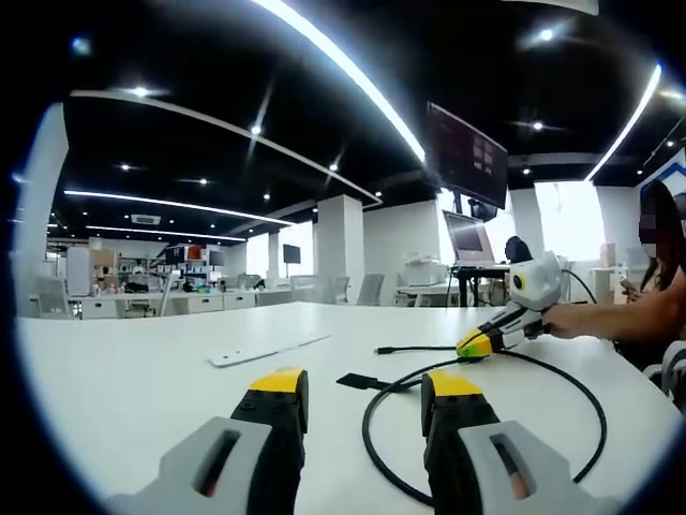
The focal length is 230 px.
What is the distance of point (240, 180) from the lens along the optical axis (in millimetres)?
3669

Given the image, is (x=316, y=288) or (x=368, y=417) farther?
(x=316, y=288)

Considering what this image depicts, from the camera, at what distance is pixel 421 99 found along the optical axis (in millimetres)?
2029

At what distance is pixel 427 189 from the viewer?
14.362 feet

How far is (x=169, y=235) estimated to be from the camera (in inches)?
194.88

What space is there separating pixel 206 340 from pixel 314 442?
0.401 m

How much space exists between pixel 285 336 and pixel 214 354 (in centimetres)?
19.1

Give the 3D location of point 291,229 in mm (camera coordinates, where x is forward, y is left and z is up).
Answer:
(6181, 2010, 1022)

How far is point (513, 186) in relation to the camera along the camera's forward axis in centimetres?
372.9

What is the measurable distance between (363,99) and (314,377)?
279.0 centimetres

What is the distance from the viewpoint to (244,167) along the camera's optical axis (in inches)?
129.14

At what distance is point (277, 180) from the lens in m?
3.896

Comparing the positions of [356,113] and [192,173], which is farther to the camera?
[192,173]

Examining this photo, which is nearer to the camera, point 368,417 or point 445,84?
point 368,417

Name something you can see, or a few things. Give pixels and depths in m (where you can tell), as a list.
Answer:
- flat white strip [264,349]: 0.378 m
- laptop [466,241]: 0.899 m
- white desk [129,397]
- black charging cable [600,414]
- black Velcro strap [359,382]: 0.259 m
- hanging screen [466,161]: 0.829 m

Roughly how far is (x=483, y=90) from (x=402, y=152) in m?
1.717

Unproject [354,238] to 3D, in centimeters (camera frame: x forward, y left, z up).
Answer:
(447.2, 14.5, 52.0)

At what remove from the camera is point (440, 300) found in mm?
2499
